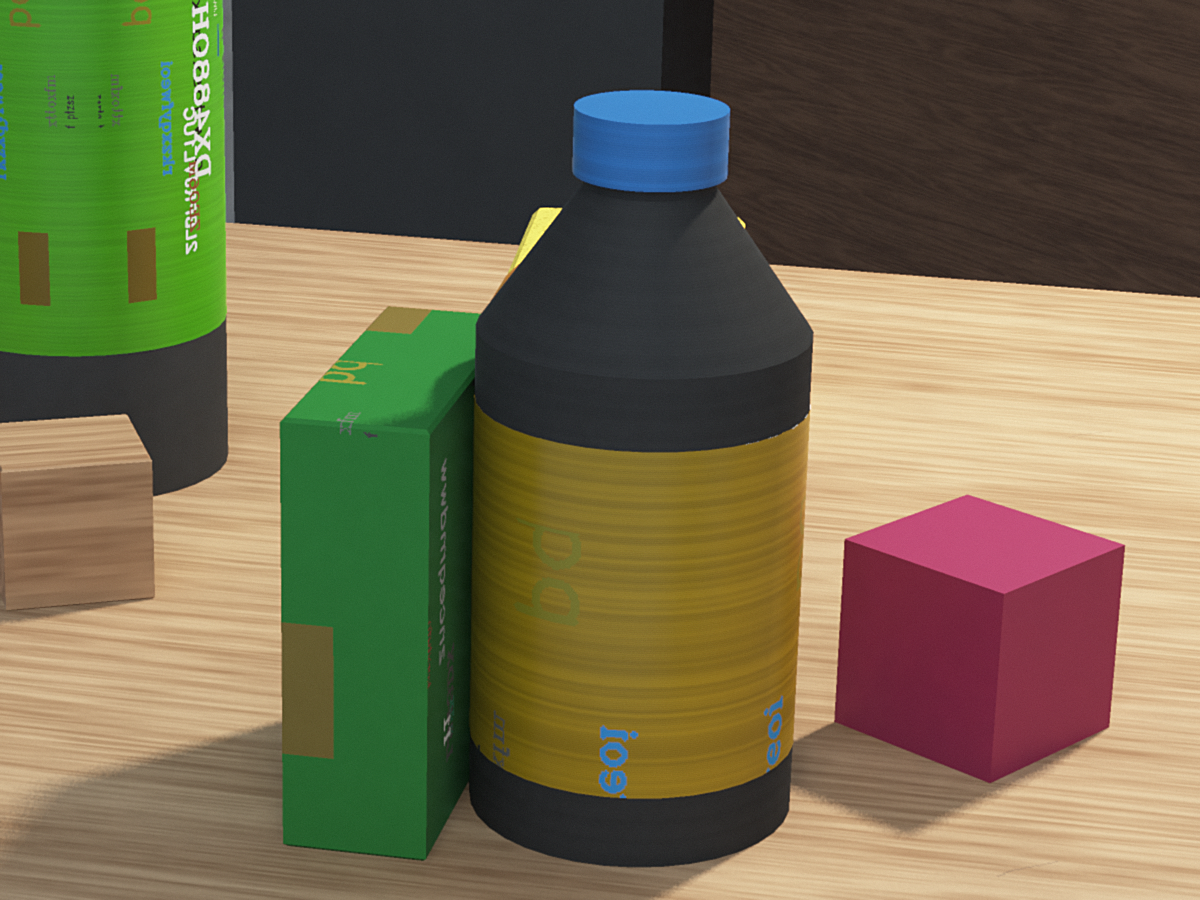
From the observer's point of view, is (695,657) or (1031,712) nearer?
(695,657)

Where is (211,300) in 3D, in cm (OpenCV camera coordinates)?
(-10.2, -3.9, 80.1)

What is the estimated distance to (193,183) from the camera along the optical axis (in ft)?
2.572

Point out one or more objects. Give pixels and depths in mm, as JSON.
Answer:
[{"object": "block", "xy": [978, 635], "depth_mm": 639}, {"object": "cube", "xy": [75, 513], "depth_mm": 719}]

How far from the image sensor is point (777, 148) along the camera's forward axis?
4.013 metres

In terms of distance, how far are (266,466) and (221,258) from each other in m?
0.059

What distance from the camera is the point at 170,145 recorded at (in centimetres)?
77.4

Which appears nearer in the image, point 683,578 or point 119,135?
point 683,578

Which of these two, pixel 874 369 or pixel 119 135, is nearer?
pixel 119 135

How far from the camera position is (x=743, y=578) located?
1.942ft

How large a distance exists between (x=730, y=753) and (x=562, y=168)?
247.0cm

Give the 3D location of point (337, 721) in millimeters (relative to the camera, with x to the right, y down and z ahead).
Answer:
(-51, 53, 598)

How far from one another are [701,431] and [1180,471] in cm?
29.9

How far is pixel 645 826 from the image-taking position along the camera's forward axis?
602 millimetres

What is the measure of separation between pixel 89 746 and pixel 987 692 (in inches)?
7.49

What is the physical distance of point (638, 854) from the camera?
1.981ft

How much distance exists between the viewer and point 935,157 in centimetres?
376.4

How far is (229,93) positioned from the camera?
156.43 inches
